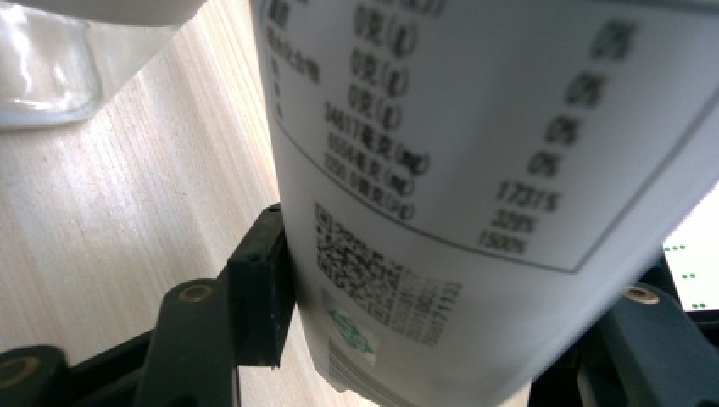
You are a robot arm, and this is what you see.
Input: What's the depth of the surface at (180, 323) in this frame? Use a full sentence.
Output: The surface at (180, 323) has a depth from the camera of 6.2 cm.
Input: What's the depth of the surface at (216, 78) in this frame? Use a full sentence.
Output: The surface at (216, 78) has a depth from the camera of 19.0 cm.
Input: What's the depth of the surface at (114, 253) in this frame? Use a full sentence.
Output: The surface at (114, 253) has a depth from the camera of 13.1 cm.
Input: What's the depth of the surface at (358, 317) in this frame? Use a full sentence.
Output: The surface at (358, 317) has a depth from the camera of 6.9 cm.
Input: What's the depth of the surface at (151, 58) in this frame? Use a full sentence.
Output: The surface at (151, 58) has a depth from the camera of 16.4 cm.
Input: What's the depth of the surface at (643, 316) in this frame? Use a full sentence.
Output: The surface at (643, 316) has a depth from the camera of 6.3 cm.
